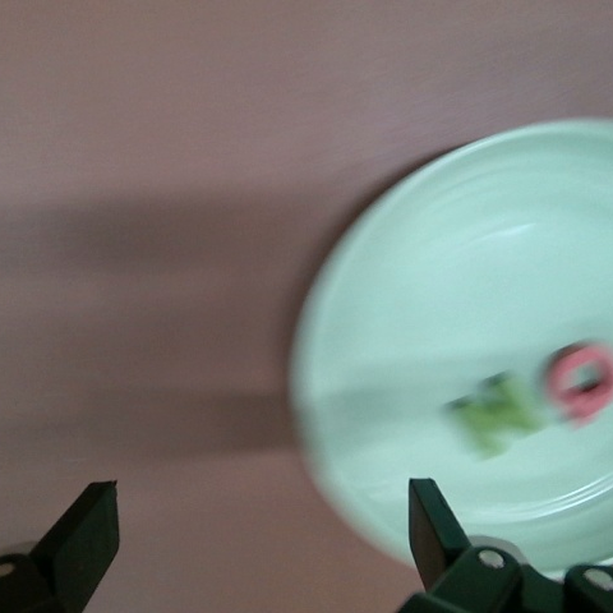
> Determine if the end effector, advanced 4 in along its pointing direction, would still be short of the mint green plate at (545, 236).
no
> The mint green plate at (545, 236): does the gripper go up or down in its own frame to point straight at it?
Up.
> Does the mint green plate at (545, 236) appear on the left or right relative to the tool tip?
Right.
